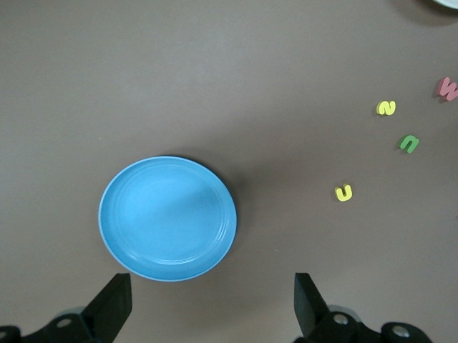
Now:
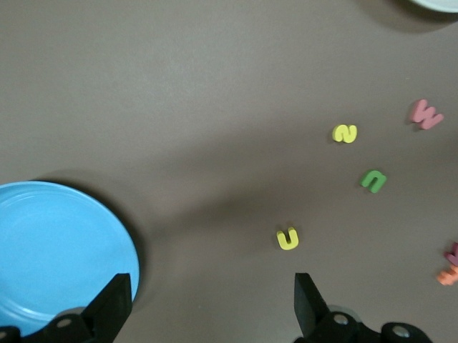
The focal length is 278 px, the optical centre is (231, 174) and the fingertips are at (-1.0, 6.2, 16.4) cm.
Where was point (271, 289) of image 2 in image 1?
[332, 233]
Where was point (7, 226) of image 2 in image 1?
[137, 192]
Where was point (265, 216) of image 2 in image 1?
[326, 175]
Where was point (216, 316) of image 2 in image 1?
[289, 258]
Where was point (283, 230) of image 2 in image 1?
[339, 186]
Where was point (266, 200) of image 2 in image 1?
[327, 162]
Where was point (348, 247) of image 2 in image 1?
[390, 197]
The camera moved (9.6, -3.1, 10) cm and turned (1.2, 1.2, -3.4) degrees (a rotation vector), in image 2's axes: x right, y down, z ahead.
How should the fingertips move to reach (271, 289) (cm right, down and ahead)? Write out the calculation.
In image 1: (332, 233)
Lens distortion: small
With the camera's turn undone = (332, 233) rotated by (-1.2, -1.2, 3.4) degrees = (322, 244)
Disparity in x = 322 - 271 = 51 px
Pixels from centre = 322 - 231 = 91 px
Depth = (focal length · move right - pixels from centre · move ahead) / disparity = (278 · 9.6 - 91 · 10) / 51 = (2668.8 - 910) / 51 = 1758.8 / 51 = 34.5 cm
Right of the camera = (x - centre x) · depth / focal length = (271 - 231) · 34.5 / 278 = 5.0 cm
Down from the camera = (y - centre y) · depth / focal length = (289 - 174) · 34.5 / 278 = 14.3 cm
From the fingertips = (right, down, depth) - fingertips = (5.0, 14.3, 34.5) - (-1.0, 6.2, 16.4) = (6.0, 8.1, 18.1) cm
Between the fingers? no
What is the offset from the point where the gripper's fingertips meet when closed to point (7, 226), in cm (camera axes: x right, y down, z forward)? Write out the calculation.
In image 1: (137, 192)
Lens distortion: small
With the camera's turn undone = (137, 192) rotated by (-1.2, -1.2, 3.4) degrees = (129, 192)
Disparity in x = 129 - 7 = 122 px
Pixels from centre = 129 - 231 = -102 px
Depth = (focal length · move right - pixels from centre · move ahead) / disparity = (278 · 9.6 - (-102) · 10) / 122 = (2668.8 - (-1020)) / 122 = 3688.8 / 122 = 30.2 cm
Right of the camera ≈ -24.6 cm
Down from the camera ≈ 5.7 cm
From the fingertips = (right, down, depth) - fingertips = (-24.6, 5.7, 30.2) - (-1.0, 6.2, 16.4) = (-23.6, -0.5, 13.8) cm
Between the fingers? no
